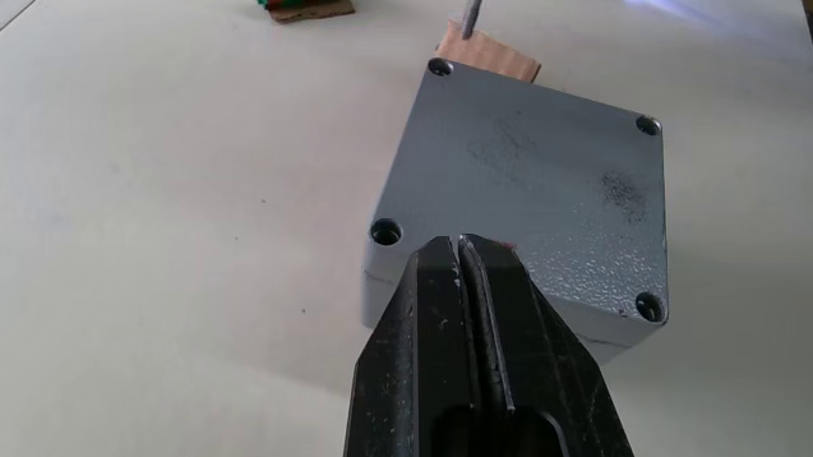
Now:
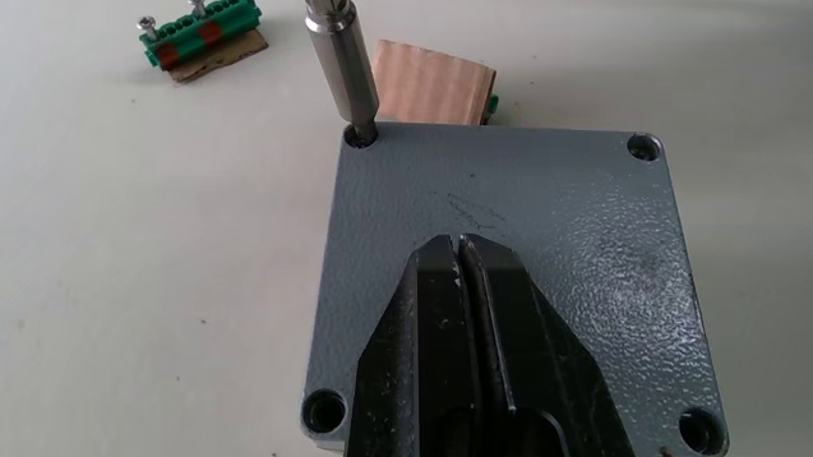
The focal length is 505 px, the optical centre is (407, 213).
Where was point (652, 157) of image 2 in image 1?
[653, 133]
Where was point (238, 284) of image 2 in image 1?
[300, 180]
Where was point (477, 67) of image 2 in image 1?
[527, 58]
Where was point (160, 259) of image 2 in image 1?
[239, 149]
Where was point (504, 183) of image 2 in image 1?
[544, 118]
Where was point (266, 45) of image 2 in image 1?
[352, 10]
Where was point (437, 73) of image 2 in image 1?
[494, 56]
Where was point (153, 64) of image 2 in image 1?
[259, 2]
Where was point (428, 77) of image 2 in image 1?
[486, 58]
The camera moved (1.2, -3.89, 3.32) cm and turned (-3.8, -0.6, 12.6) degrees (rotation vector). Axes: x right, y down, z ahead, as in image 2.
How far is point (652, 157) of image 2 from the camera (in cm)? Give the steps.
In image 1: (653, 133)
Lens distortion: small
Without the rotation = (653, 133) rotated by (3.8, 0.6, -12.6) degrees = (636, 44)
Disparity in y = 44 - 157 = -113 px
Pixels from centre = 44 - 213 = -169 px
Depth = (focal length · move down - pixels from centre · move ahead) / disparity = (505 · (-3.89) - (-169) · 3.32) / (-113) = (-1964.45 - (-561.08)) / (-113) = -1403.37 / (-113) = 12.4 cm
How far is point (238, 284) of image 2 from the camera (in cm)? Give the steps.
In image 1: (300, 180)
Lens distortion: small
Without the rotation = (300, 180) rotated by (3.8, 0.6, -12.6) degrees = (297, 170)
Disparity in y = 170 - 284 = -114 px
Pixels from centre = 170 - 213 = -43 px
Depth = (focal length · move down - pixels from centre · move ahead) / disparity = (505 · (-3.89) - (-43) · 3.32) / (-114) = (-1964.45 - (-142.76)) / (-114) = -1821.69 / (-114) = 16.0 cm
